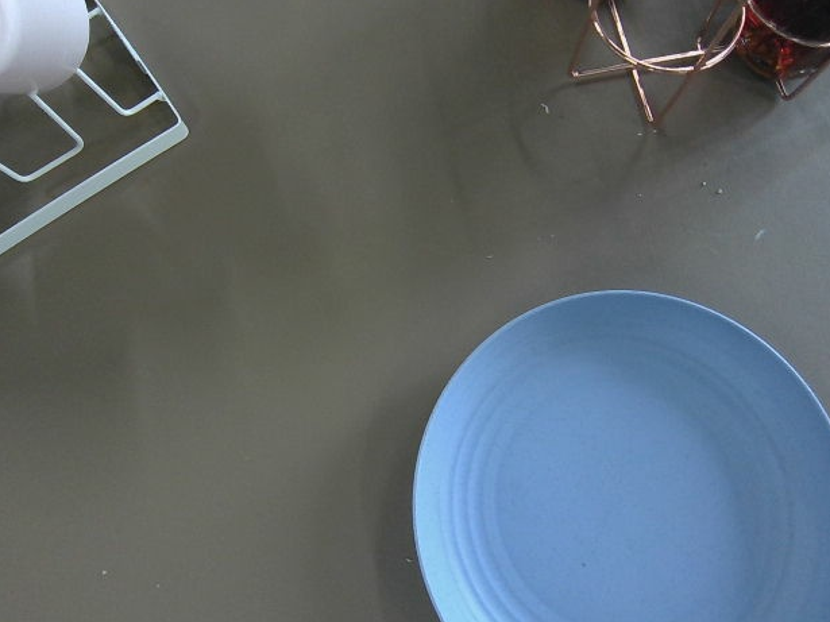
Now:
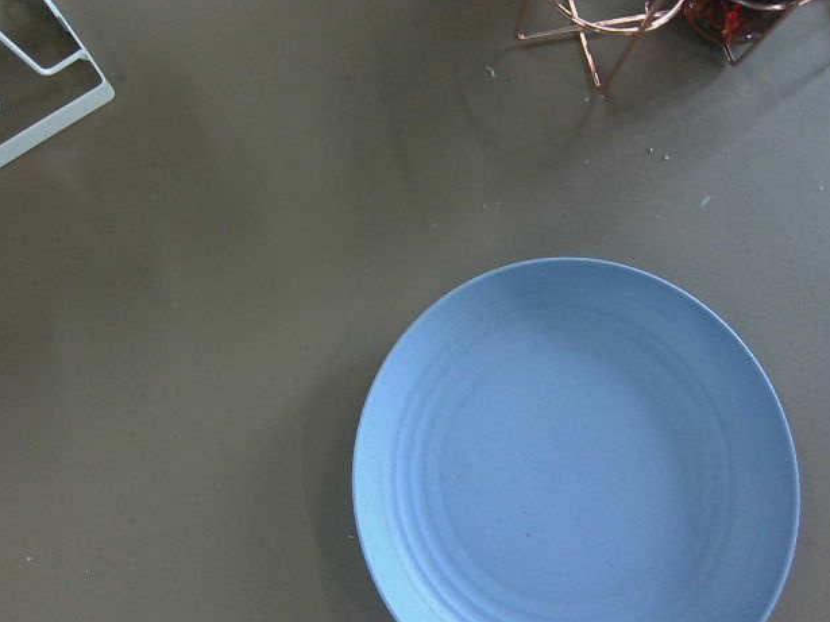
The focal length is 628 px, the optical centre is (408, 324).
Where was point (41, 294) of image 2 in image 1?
[119, 321]
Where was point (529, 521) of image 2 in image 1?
[584, 550]
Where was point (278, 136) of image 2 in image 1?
[341, 172]
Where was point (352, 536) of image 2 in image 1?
[410, 560]
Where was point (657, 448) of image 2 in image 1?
[713, 480]
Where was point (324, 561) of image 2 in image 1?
[383, 584]
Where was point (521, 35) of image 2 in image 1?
[575, 73]
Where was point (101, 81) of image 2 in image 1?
[177, 121]
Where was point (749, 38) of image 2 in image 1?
[803, 73]
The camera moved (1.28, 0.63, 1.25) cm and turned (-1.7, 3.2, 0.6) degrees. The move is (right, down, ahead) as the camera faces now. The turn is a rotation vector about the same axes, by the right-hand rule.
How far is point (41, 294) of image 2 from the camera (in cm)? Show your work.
Match in image 1: (119, 321)
Lens distortion: small
Corrected for the turn = (119, 321) rotated by (1.7, -3.2, -0.6) degrees = (75, 305)
Shift in x = 75 - 41 = 34 px
Pixels from centre = 75 - 408 = -333 px
Depth = (focal length * move right - pixels from centre * move ahead) / shift = (628 * 1.28 - (-333) * 1.25) / 34 = (803.84 - (-416.25)) / 34 = 1220.09 / 34 = 35.9 cm
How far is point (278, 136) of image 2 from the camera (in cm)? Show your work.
Match in image 1: (341, 172)
Lens distortion: small
Corrected for the turn = (341, 172) rotated by (1.7, -3.2, -0.6) degrees = (303, 152)
Shift in x = 303 - 278 = 25 px
Pixels from centre = 303 - 408 = -105 px
Depth = (focal length * move right - pixels from centre * move ahead) / shift = (628 * 1.28 - (-105) * 1.25) / 25 = (803.84 - (-131.25)) / 25 = 935.09 / 25 = 37.4 cm
